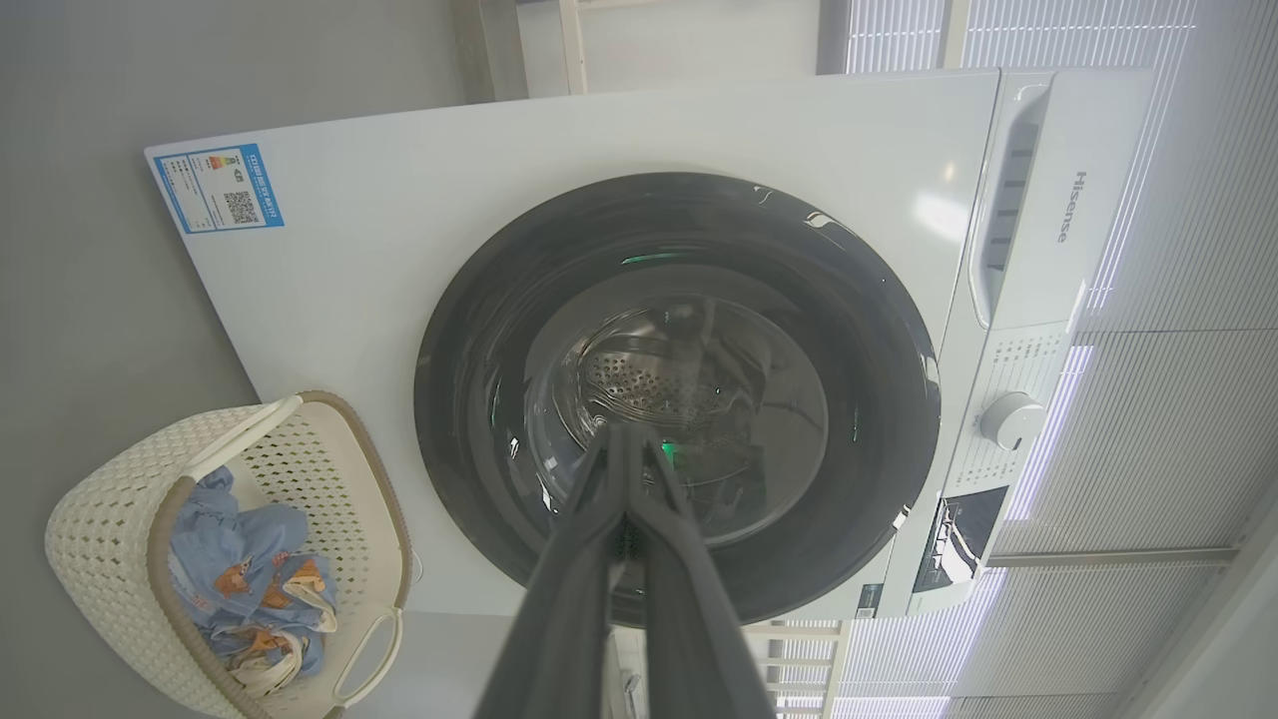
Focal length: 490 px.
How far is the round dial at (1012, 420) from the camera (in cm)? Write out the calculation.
Physical span ≈ 5.4 cm
Edge pixels: (995, 444), (1030, 397)
Apparent span = √((1030 − 995)² + (444 − 397)²) = 59 px
Depth = focal length × physical span / apparent span = 490 × 5.4 / 59 = 44.8 cm
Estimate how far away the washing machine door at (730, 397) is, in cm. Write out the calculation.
Physical span ≈ 45.9 cm
Edge pixels: (421, 347), (934, 430)
Apparent span = √((934 − 421)² + (430 − 347)²) = 520 px
Depth = focal length × physical span / apparent span = 490 × 45.9 / 520 = 43.3 cm
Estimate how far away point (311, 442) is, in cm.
51.3
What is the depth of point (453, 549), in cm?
60.7
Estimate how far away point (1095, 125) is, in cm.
35.4
